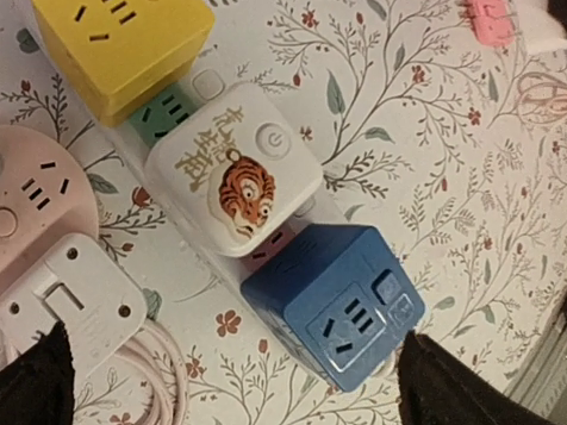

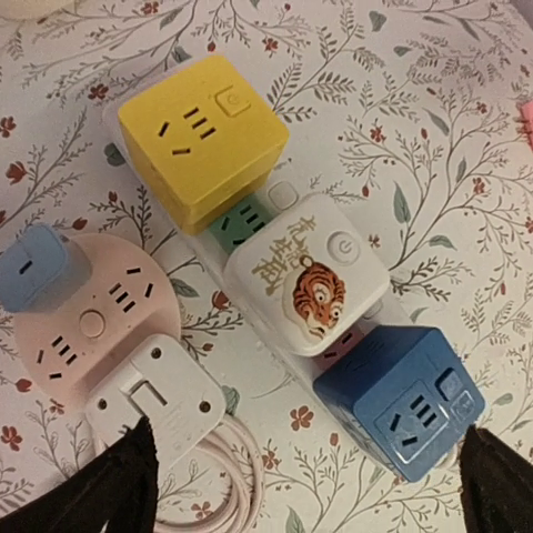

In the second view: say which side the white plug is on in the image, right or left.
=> left
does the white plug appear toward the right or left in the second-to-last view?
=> left
